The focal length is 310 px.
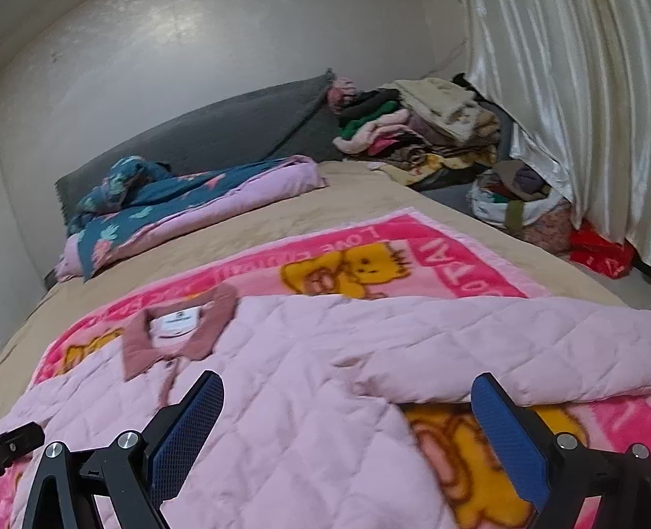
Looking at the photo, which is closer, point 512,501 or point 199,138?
point 512,501

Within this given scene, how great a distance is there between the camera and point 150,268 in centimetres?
95.2

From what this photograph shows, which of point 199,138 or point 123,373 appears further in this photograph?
point 199,138

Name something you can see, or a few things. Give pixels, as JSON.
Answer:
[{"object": "pale curtain", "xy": [624, 113]}]

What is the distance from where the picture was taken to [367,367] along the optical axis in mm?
274

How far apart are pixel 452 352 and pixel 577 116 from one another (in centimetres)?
147.8

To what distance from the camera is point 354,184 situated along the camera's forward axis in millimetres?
1196

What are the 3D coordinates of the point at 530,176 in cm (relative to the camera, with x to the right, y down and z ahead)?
(96.1, -44.7, 118.3)

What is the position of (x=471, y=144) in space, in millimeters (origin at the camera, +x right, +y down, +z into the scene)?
(787, -683, 1467)

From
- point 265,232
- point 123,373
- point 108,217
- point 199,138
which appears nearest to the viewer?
point 123,373

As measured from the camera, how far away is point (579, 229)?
1098 mm

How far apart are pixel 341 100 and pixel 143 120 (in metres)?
1.435

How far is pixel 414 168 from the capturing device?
150.4 centimetres

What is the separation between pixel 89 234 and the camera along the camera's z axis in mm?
1188

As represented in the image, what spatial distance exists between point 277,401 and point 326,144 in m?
1.907

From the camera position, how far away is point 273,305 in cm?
45.1

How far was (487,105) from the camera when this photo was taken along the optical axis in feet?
4.760

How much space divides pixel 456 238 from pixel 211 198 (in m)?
1.051
